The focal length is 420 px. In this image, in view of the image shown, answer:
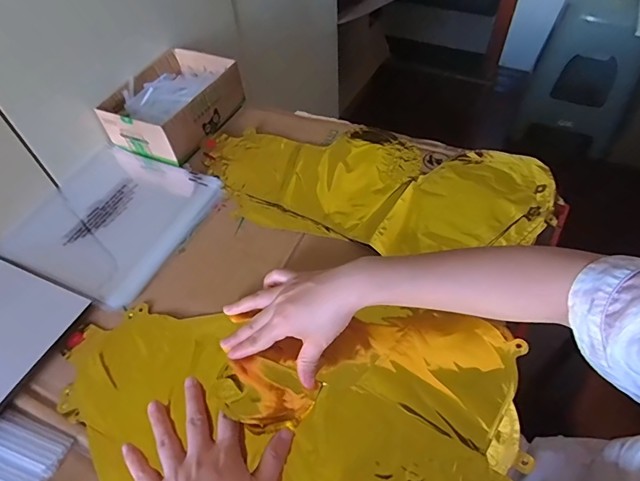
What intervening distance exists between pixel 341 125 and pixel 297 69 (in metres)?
0.873

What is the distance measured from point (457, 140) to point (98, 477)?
2200 millimetres

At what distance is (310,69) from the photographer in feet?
4.620

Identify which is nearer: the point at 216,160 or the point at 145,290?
the point at 145,290

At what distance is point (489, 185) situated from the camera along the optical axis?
542 mm

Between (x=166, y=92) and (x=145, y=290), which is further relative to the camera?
(x=166, y=92)

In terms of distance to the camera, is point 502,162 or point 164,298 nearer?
point 164,298

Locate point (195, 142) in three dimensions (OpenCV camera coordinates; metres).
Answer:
(-0.181, -0.143, 0.604)

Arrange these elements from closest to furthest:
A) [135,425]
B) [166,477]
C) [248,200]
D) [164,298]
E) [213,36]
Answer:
[166,477], [135,425], [164,298], [248,200], [213,36]

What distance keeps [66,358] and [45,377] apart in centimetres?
2.5

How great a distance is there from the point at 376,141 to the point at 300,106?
960 mm

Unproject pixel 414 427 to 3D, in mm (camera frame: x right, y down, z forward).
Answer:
(85, 168, 373)

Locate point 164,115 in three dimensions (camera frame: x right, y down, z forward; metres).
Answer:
(-0.216, -0.174, 0.577)

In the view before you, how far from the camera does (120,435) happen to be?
14.94 inches

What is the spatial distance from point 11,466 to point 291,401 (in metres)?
0.249

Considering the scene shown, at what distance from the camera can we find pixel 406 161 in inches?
23.29

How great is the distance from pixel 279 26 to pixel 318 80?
0.211 meters

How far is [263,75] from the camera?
1417mm

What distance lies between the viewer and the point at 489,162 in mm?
578

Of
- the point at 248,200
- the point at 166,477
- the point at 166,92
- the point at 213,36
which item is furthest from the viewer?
the point at 213,36

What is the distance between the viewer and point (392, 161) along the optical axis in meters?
0.596

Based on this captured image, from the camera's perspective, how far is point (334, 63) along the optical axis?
1.388m

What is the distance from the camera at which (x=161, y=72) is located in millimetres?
679
